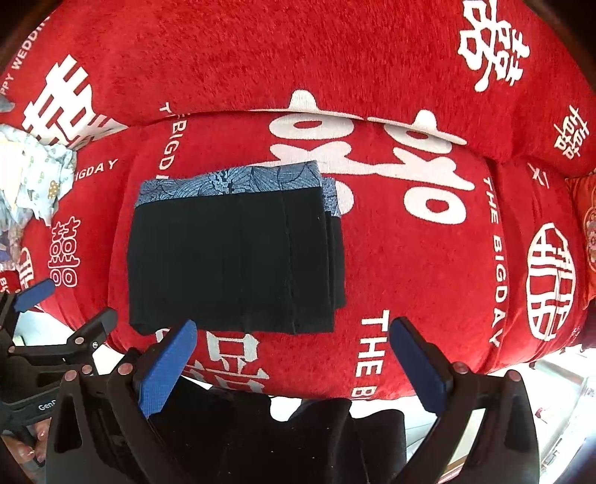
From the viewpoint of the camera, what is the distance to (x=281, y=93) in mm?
287

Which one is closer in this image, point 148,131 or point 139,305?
point 139,305

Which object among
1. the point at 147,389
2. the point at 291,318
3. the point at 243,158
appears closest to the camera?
the point at 147,389

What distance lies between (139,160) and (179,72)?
20.6 cm

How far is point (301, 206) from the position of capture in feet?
0.801

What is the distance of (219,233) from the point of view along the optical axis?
0.255 metres

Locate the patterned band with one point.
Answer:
(231, 182)

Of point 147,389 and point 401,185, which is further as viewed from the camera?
point 401,185

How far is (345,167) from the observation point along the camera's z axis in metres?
0.322

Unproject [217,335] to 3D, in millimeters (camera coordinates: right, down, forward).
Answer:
(-109, 122, 308)

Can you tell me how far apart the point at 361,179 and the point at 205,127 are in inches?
11.31

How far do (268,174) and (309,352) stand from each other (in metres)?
0.235

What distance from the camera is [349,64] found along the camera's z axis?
22.6cm

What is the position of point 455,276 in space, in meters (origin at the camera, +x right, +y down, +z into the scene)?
(0.242, 0.036, 0.279)

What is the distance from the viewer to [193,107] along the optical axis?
1.035ft

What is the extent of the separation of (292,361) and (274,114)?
394 millimetres

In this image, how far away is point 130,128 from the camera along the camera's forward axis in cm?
37.1

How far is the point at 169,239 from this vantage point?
257 millimetres
